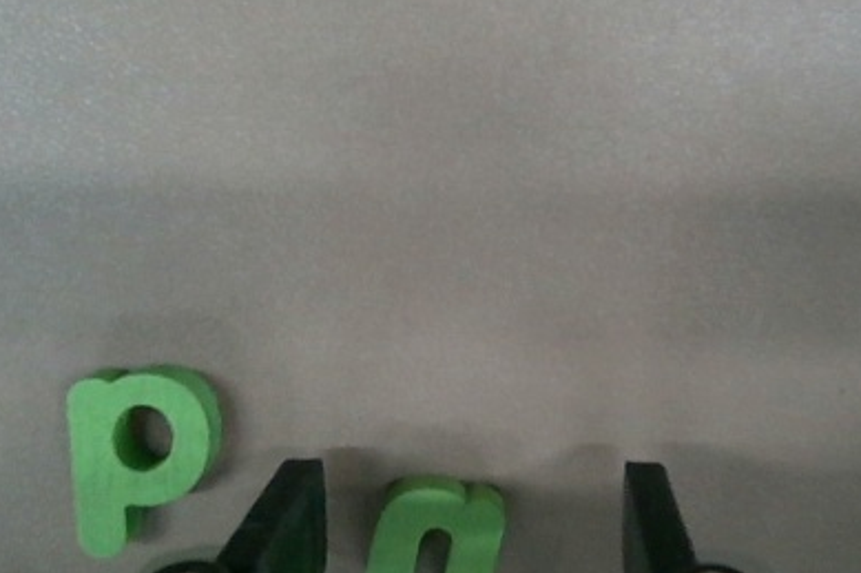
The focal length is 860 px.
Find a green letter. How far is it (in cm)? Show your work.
Location: (122, 478)
Edge pixels: (73, 467), (214, 453)
Size in the image = sqrt((214 - 73)**2 + (467 - 453)**2) = 142 px
Real size ~ 2.5 cm
Distance = focal length * real size / size in the image = 860 * 2.5 / 142 = 15.1 cm
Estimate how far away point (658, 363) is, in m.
0.17
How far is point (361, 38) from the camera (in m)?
0.16
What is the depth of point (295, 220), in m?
0.16
